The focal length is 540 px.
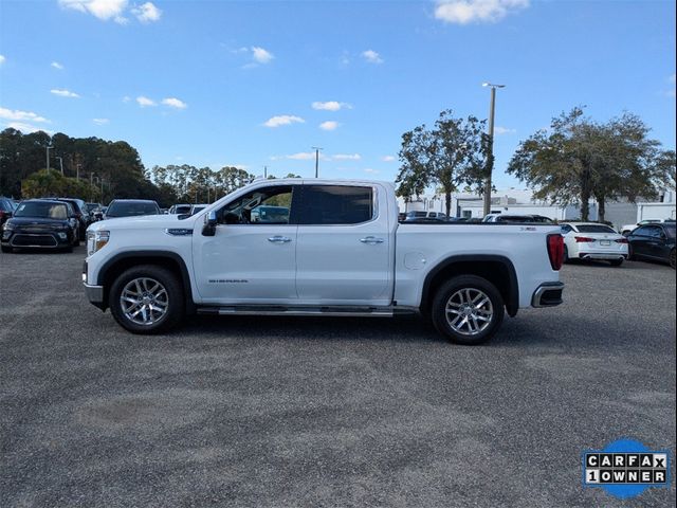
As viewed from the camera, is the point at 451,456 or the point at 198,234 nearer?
the point at 451,456

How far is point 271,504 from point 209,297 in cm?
378

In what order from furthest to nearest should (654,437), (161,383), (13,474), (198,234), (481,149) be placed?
1. (481,149)
2. (198,234)
3. (161,383)
4. (654,437)
5. (13,474)

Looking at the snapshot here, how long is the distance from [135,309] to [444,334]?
12.3 ft

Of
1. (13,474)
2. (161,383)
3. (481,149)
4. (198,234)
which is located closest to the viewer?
(13,474)

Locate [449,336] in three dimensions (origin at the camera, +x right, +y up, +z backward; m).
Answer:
(1.31, -0.97, -6.41)

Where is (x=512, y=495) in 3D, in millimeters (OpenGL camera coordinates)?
(1001, -1390, -3123)

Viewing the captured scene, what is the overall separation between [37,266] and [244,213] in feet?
29.9

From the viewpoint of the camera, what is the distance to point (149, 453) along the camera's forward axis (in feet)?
11.7

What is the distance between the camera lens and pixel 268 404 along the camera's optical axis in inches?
174

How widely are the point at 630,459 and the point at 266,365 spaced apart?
3277 millimetres

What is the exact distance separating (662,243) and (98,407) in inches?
723

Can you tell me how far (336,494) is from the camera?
10.2 ft

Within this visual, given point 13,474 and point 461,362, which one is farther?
point 461,362

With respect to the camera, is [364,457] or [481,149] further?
[481,149]

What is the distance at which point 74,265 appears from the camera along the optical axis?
13.8 meters

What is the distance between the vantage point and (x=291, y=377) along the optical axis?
5121mm

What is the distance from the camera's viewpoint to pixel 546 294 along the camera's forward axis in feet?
20.8

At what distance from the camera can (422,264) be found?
20.8 ft

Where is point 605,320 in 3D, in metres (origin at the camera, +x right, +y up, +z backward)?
(4.04, -1.00, -8.22)

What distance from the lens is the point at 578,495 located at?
312 centimetres

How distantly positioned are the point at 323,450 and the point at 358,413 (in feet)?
2.25

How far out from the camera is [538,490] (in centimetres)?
318
